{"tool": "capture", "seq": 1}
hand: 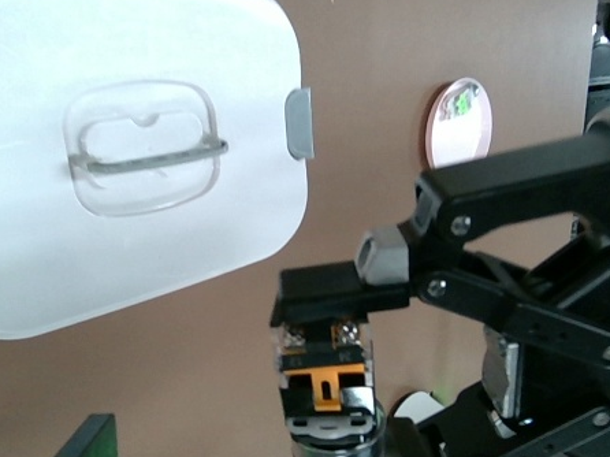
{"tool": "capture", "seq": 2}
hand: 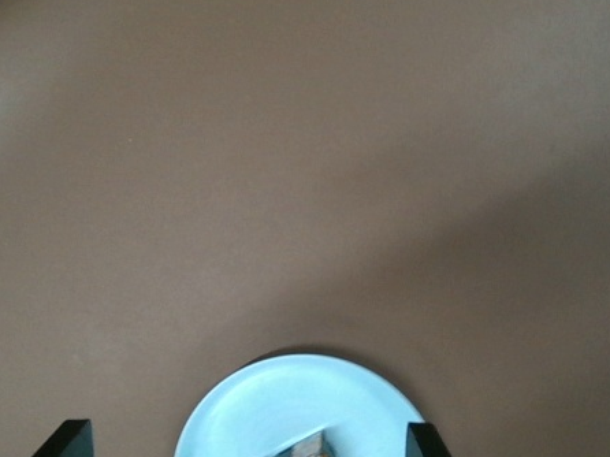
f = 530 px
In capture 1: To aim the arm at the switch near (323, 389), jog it 2.2 cm to the right and 2.1 cm up.
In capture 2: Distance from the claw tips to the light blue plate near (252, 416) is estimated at 21.8 cm.
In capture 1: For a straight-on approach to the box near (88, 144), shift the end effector 12.6 cm to the left and 11.8 cm up.
